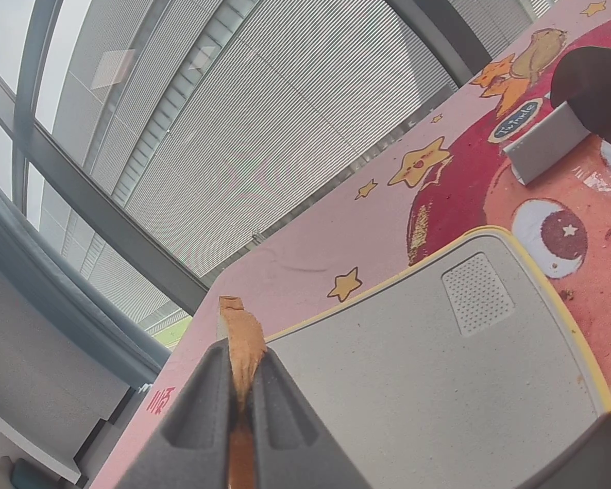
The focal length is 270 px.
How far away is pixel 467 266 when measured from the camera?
0.538ft

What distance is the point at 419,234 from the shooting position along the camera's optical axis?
224 mm

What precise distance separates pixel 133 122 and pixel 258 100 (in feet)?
1.675

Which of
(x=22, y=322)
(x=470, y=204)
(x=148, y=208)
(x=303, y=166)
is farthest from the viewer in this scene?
(x=22, y=322)

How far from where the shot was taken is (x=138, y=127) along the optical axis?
80.1cm

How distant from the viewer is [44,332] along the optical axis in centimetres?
180.6

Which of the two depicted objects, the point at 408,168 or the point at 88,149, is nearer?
the point at 408,168

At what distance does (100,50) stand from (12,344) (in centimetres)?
285.3

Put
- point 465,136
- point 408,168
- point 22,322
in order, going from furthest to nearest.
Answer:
point 22,322
point 408,168
point 465,136

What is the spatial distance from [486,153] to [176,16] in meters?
0.859

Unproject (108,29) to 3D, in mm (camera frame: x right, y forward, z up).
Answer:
(-647, 575, 744)

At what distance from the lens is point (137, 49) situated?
0.627 m

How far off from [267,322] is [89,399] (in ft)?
9.835

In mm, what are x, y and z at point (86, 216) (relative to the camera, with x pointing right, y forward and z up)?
(-981, 950, 102)

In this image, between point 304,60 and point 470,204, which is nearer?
point 470,204

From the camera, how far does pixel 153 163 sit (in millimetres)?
888

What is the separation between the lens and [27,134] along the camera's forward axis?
79.5 centimetres

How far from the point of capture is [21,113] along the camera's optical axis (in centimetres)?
77.3

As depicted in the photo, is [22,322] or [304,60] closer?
[304,60]

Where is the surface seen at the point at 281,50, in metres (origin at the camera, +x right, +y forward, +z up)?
(-0.043, 0.613, 0.522)

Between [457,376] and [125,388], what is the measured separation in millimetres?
3143

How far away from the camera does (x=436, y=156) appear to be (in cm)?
27.9

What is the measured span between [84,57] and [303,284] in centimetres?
116.2
